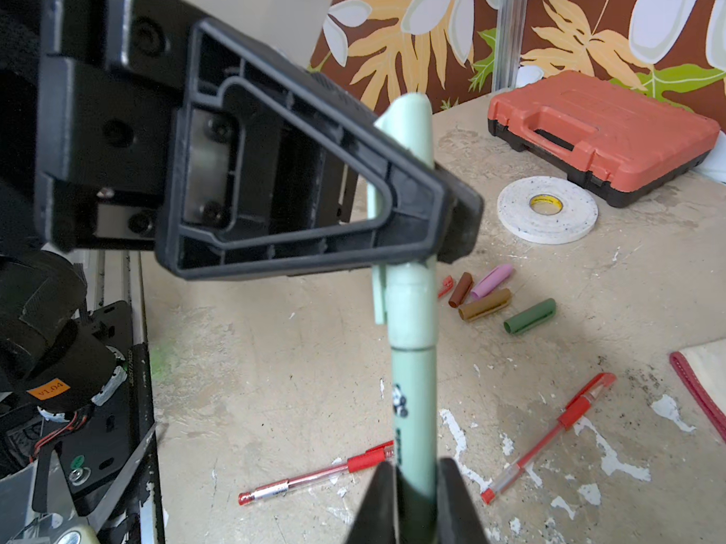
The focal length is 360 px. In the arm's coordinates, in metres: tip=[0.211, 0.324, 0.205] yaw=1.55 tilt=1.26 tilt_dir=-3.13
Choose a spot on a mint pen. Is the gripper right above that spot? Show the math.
Mint pen: at (412, 396)
Spot straight below the gripper: (407, 481)
Gap right in the image ≈ 0.003 m
Gap up in the image ≈ 0.012 m
Image right, in the arm's axes = (cos(yaw), sin(yaw)) = (cos(1.55), sin(1.55)) = (0.021, 1.000)
Image up, in the arm's axes = (-sin(yaw), cos(yaw)) = (-1.000, 0.021)
Move = gap right · image right + gap up · image up = 0.003 · (0.021, 1.000) + 0.012 · (-1.000, 0.021) = (-0.012, 0.003) m
Goal = tip + move = (0.211, 0.324) + (-0.012, 0.003) = (0.199, 0.327) m
Length of the move = √((-0.012)² + 0.003²) = 0.012 m
Lined up (within 0.02 m)? 0.012 < 0.02, so yes
